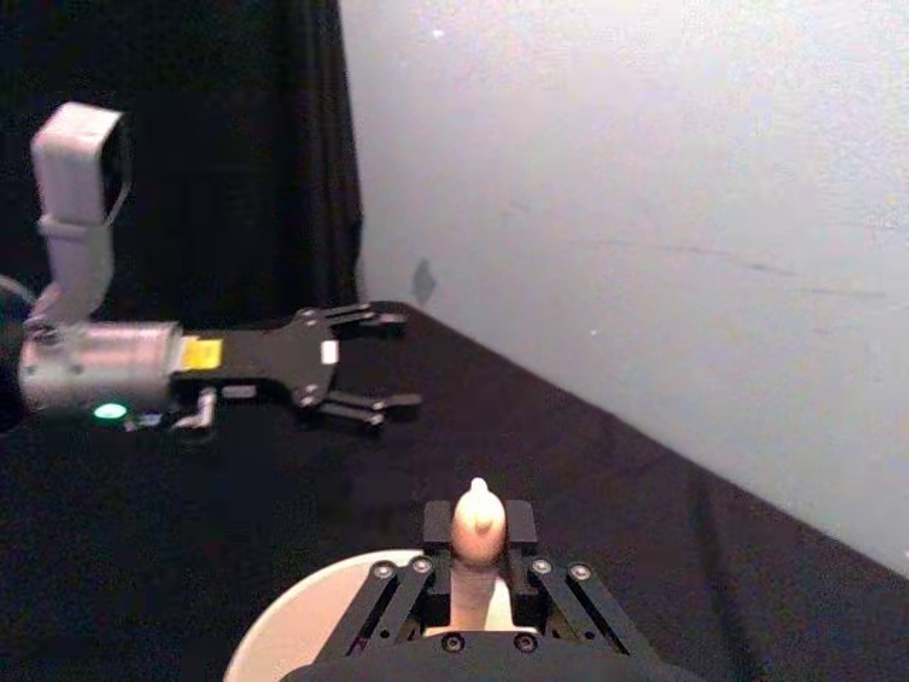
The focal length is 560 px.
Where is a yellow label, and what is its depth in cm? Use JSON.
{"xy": [200, 351], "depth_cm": 34.5}
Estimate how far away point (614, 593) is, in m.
0.345
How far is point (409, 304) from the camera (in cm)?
87.6
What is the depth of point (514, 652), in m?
0.096
